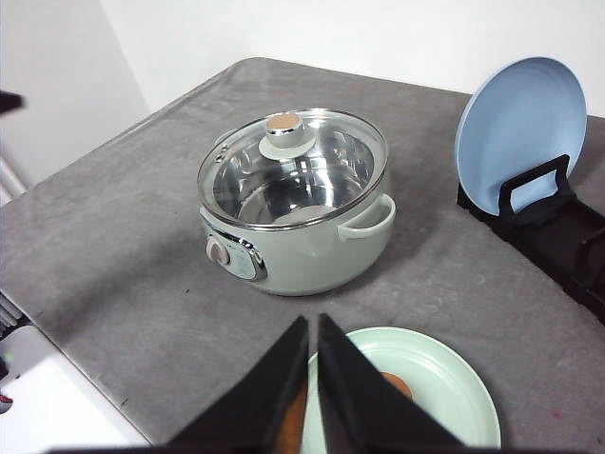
camera to the spot at pixel 454,205 distance pls
Report lengths in m. No need to be exact. Just the number.
0.63

How far back from the lens is the spot at pixel 368,328? Report lengths in m. No need to be exact. Just the number.
0.48

Please tell me whether the spot at pixel 551,345 or the spot at pixel 266,205 is farther from the camera.
spot at pixel 266,205

Ranking the spot at pixel 593,391 and the spot at pixel 198,309 by distance from the camera, which comes out farther?
spot at pixel 198,309

How much distance lies between the spot at pixel 266,205 and the spot at pixel 198,309, point to point? Report lengths in m. No need to be exact. Just the number.
0.17

